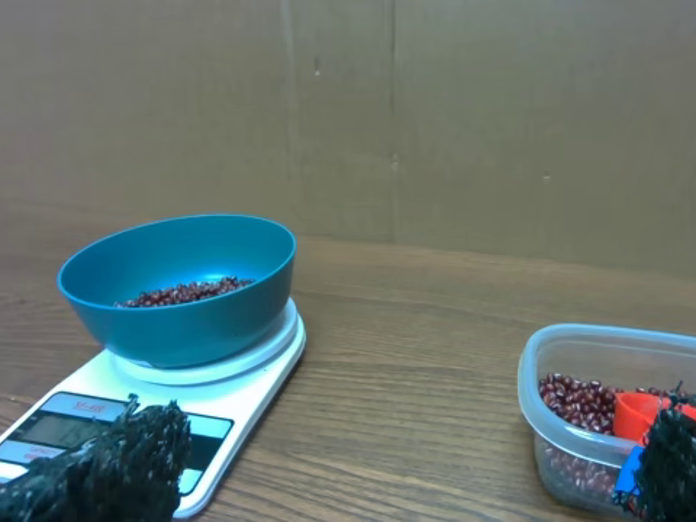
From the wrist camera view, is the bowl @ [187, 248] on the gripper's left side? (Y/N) Y
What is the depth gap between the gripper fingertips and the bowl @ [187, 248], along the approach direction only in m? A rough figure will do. 0.33 m
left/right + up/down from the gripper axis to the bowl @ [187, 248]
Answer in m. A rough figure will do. left by 0.22 m, down by 0.10 m
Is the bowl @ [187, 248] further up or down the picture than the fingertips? up
